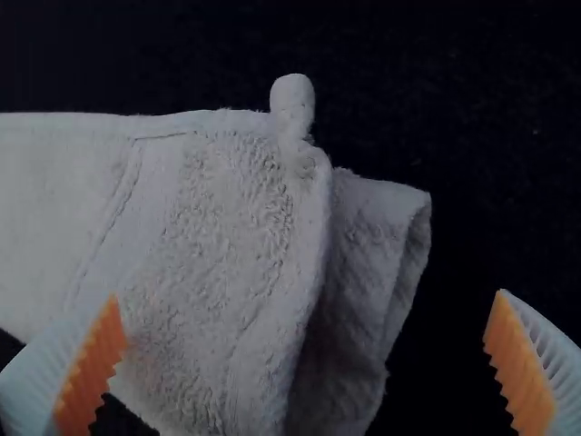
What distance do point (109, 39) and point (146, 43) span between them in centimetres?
3.1

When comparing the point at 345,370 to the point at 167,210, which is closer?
the point at 345,370

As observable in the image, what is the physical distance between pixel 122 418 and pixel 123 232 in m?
0.07

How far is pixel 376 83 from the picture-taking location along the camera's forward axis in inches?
6.05

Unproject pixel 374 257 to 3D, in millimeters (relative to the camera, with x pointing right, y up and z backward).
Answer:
(17, -7, -111)

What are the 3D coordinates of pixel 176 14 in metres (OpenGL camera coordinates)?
(-0.054, 0.095, -0.201)

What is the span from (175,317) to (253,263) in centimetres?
2.6

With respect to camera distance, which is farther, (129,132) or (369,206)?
(129,132)

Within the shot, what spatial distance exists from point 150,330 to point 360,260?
0.191 ft

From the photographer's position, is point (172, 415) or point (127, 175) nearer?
point (172, 415)

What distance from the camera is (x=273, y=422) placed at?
0.338 feet

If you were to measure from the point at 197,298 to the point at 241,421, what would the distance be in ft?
0.11

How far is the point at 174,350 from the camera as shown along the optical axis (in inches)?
4.75

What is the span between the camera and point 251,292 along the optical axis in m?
0.12

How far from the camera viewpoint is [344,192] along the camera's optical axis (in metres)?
0.12

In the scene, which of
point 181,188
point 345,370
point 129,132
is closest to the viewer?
point 345,370

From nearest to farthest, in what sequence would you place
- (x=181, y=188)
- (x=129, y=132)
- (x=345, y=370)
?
(x=345, y=370) → (x=181, y=188) → (x=129, y=132)

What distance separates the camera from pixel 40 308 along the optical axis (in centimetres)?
15.2

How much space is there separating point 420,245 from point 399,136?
4.0 centimetres

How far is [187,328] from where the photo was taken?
4.78 inches

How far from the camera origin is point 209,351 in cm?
11.6

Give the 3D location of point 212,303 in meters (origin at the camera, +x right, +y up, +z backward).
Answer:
(-0.021, -0.019, -0.121)

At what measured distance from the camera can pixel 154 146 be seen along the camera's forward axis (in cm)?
14.9
